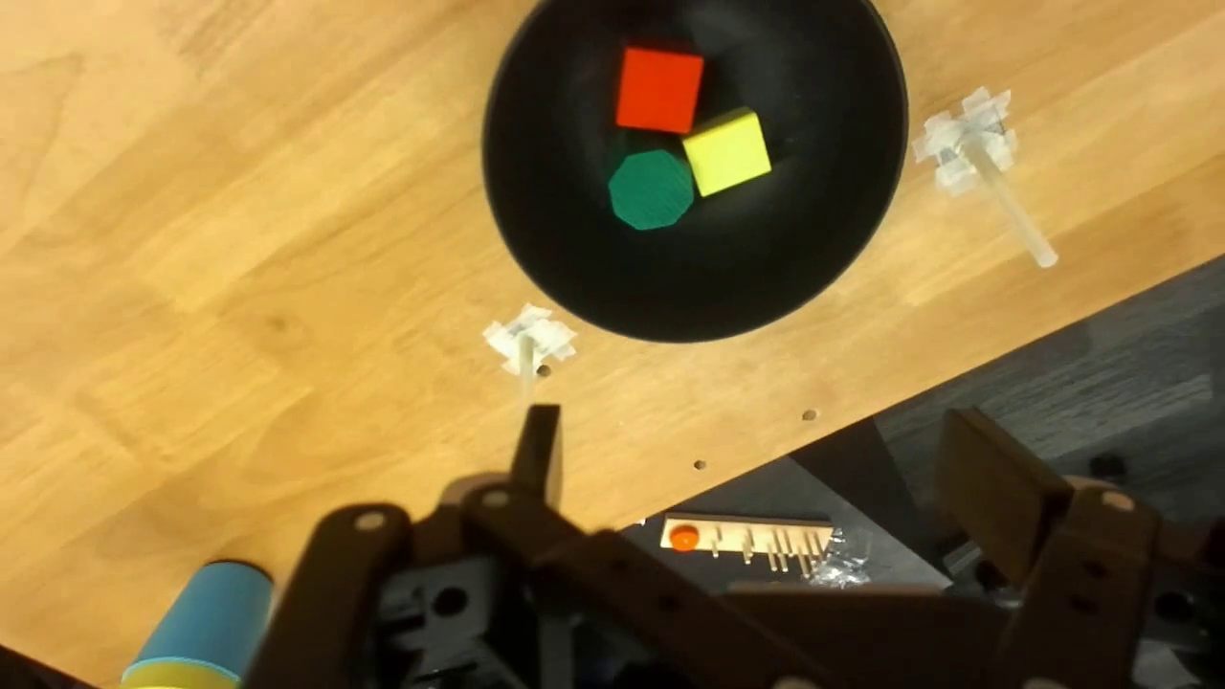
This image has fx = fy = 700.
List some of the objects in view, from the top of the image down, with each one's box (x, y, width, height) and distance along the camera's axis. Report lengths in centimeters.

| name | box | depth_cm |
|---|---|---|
| black bowl | [483, 0, 424, 342] | 31.1 |
| red block | [616, 47, 87, 87] | 29.9 |
| yellow block | [683, 108, 88, 88] | 31.7 |
| translucent plastic stick | [958, 136, 100, 132] | 35.1 |
| green octagonal block | [608, 150, 86, 81] | 31.7 |
| translucent plastic stick | [519, 333, 17, 74] | 41.1 |
| wooden peg board | [659, 513, 175, 47] | 90.1 |
| clear plastic bag | [807, 528, 64, 61] | 96.0 |
| blue cup | [122, 561, 151, 128] | 46.2 |

